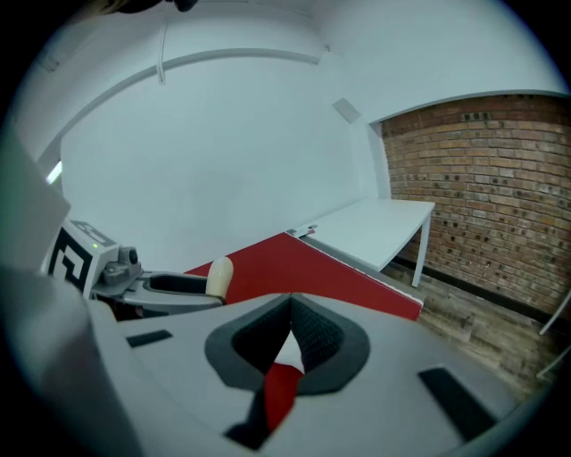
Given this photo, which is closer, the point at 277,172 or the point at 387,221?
the point at 387,221

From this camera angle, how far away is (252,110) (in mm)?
714

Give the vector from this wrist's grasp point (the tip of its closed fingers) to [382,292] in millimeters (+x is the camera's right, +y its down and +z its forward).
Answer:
(262, 126, 191)

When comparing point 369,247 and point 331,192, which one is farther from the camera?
point 331,192

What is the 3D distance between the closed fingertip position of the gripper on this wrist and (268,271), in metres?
0.465

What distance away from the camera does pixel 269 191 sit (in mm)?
858

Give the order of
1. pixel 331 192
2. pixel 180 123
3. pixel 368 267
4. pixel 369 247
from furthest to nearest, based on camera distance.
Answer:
1. pixel 331 192
2. pixel 180 123
3. pixel 369 247
4. pixel 368 267

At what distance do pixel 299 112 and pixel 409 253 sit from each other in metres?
1.675

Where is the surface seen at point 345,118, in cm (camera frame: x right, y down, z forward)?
(52.5, -96.8, 96.7)

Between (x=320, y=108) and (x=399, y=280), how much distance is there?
5.787ft

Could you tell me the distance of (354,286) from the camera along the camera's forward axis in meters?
0.351

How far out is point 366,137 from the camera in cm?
92.8

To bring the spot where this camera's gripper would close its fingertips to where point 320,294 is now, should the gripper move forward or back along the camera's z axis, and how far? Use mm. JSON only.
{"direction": "forward", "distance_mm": 262}

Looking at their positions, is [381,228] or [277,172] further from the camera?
[277,172]

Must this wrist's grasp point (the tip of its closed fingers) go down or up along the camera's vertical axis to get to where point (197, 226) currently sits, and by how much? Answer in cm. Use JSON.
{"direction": "up", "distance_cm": 5.1}

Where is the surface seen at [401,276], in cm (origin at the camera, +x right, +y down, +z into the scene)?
(120.7, 53.5, 113.3)

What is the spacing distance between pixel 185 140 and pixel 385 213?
130.4 centimetres

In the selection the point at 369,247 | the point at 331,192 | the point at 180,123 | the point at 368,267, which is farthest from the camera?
the point at 331,192

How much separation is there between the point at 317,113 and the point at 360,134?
0.422 metres

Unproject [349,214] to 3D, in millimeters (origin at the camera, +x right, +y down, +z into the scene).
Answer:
(432, -78, 888)

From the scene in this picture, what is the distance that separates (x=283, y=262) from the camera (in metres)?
0.579

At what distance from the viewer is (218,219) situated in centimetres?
76.9

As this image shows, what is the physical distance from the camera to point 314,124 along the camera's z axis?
0.883 metres

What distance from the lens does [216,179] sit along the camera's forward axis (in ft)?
2.381

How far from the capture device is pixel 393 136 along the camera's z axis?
86.8cm

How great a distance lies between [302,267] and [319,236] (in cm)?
25.5

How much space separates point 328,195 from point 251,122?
0.766 m
